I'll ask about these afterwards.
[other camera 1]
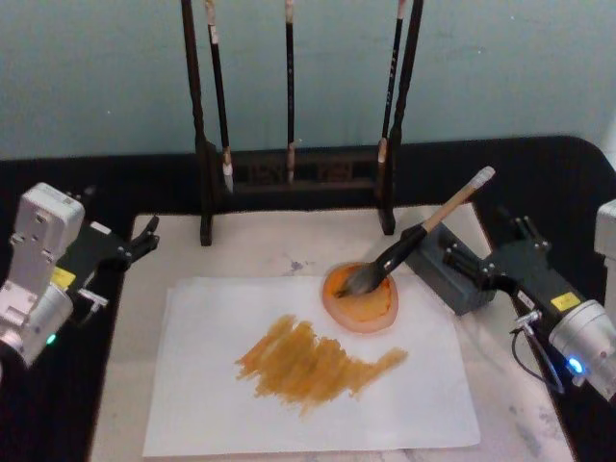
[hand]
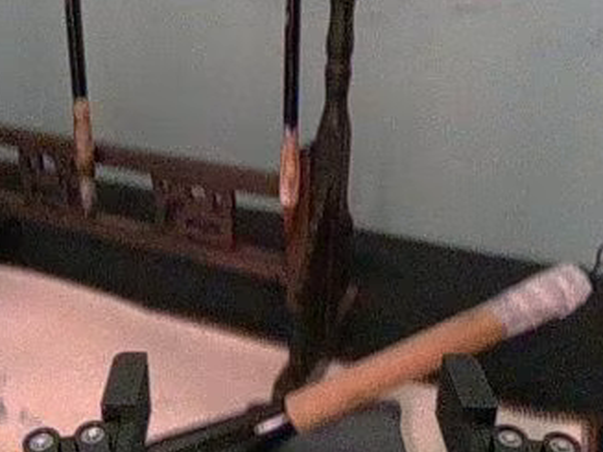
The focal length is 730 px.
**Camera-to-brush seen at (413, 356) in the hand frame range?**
about 26.9 cm

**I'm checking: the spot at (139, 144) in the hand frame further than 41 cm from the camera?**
yes

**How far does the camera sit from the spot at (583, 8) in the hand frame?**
about 42.6 cm

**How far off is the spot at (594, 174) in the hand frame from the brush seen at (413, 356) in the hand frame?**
about 26.0 cm

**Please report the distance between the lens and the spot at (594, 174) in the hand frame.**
about 46.9 cm

